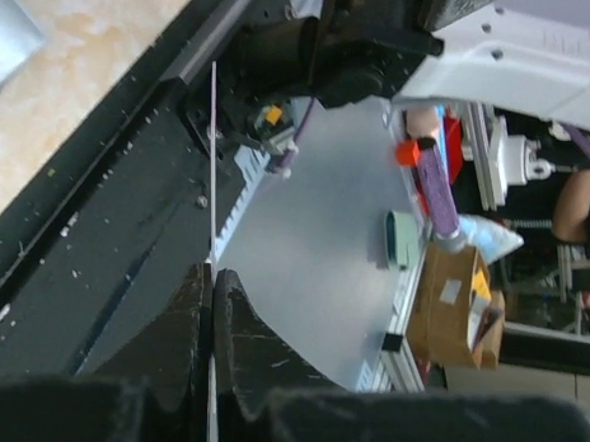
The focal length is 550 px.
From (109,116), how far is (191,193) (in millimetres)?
90

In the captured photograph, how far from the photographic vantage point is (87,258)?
1.028 feet

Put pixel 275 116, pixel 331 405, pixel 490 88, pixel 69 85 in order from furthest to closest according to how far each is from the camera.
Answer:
pixel 275 116, pixel 490 88, pixel 69 85, pixel 331 405

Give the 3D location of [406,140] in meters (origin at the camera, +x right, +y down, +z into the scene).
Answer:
(0.165, -0.123, 0.868)

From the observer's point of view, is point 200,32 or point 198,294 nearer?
point 198,294

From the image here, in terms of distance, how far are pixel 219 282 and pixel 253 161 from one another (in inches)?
14.16

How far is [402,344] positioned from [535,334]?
13.624 ft

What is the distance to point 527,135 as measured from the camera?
1497 millimetres

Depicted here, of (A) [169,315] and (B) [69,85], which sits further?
(B) [69,85]

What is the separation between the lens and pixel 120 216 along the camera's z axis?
1.106 ft

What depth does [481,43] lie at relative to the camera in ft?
1.242

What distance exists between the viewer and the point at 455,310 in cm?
312.8

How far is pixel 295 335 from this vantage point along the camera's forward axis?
1.831ft

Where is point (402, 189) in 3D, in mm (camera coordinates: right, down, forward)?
(157, -47, 861)

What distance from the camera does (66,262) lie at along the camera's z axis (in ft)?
0.981

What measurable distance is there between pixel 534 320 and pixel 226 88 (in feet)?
15.385

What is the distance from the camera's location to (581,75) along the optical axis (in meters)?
0.389

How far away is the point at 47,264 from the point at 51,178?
4.9cm

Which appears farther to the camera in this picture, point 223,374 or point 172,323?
point 172,323

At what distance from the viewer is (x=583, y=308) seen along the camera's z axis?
4.491 m

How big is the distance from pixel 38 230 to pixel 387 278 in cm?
59.2

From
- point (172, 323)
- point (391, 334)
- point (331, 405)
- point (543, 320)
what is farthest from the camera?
point (543, 320)

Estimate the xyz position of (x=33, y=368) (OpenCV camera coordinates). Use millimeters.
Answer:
(-141, 80, 280)
